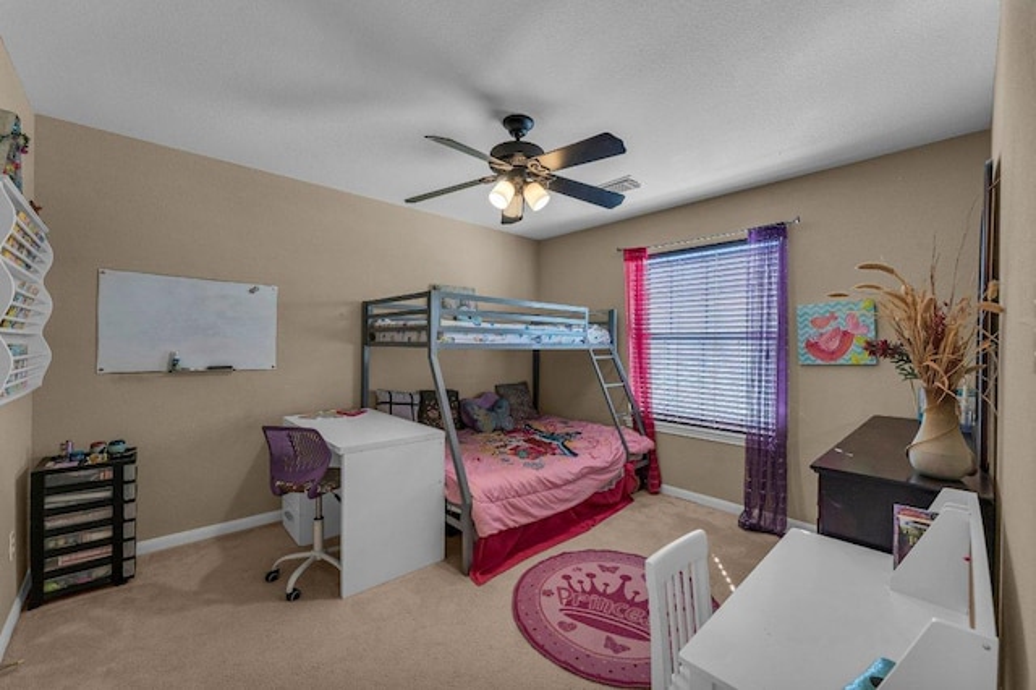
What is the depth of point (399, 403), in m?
3.705
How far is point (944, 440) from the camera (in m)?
1.403
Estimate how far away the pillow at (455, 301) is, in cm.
357.7
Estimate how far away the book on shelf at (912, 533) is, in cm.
122.2
